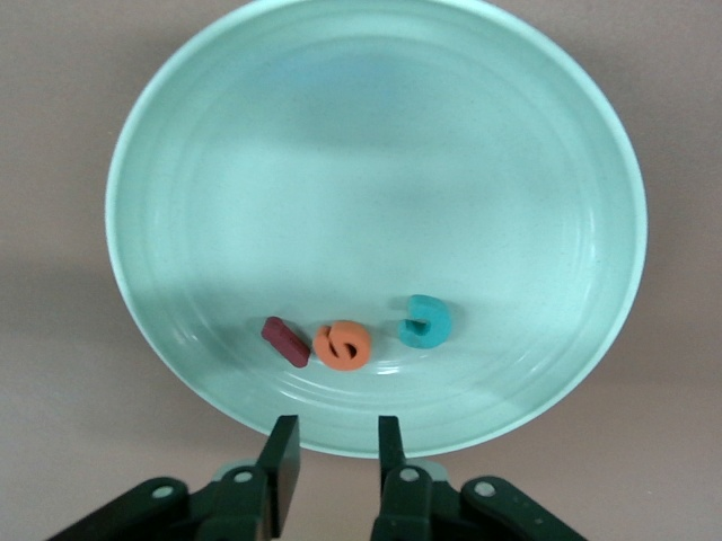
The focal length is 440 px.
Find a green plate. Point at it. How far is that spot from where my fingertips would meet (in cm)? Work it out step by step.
Where the fingertips would meet: pixel (337, 440), depth ~ 16.4 cm
Green plate: pixel (564, 147), depth ~ 14.8 cm
Ahead = object depth - fingertip depth = 14.8 - 16.4 = -1.6 cm
Right of the fingertips ~ 7.9 cm
Down from the fingertips ~ -10.6 cm
Straight-line distance = sqrt(ahead**2 + right**2 + down**2) = sqrt((-1.6)**2 + 7.9**2 + (-10.6)**2) = 13.3 cm
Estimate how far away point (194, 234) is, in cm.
17.8
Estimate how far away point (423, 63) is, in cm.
14.1
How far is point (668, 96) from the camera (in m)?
0.149
